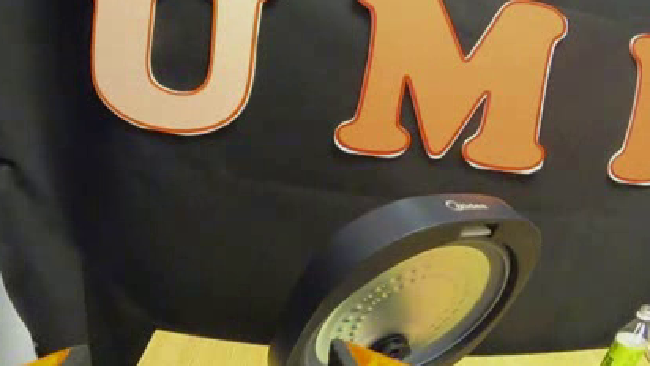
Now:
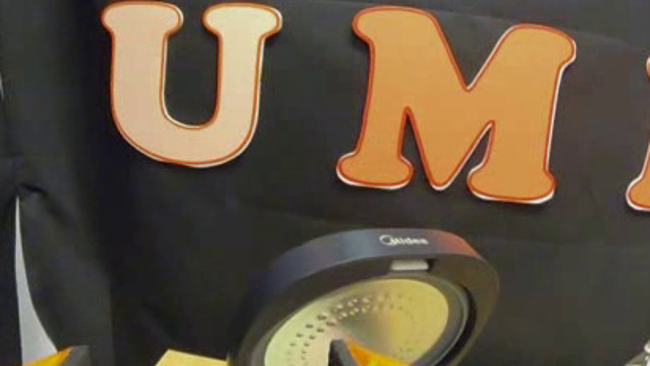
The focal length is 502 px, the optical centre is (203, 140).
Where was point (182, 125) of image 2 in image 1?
[170, 91]
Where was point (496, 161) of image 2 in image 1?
[490, 131]
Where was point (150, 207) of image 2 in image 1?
[129, 178]
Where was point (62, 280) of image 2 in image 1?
[34, 259]
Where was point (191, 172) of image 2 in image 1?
[177, 141]
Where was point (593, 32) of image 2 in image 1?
[584, 10]
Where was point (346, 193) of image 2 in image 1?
[341, 161]
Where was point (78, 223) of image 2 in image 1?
[50, 197]
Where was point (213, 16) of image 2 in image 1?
out of view
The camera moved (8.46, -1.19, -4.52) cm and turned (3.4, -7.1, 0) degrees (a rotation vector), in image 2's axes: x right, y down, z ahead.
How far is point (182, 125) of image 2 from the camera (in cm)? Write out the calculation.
Same point in image 1: (170, 91)
Lens distortion: too large to triangulate
Estimated depth ≈ 89.1 cm
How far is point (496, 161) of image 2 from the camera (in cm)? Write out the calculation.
Same point in image 1: (490, 131)
Lens distortion: too large to triangulate
Estimated depth ≈ 70.8 cm
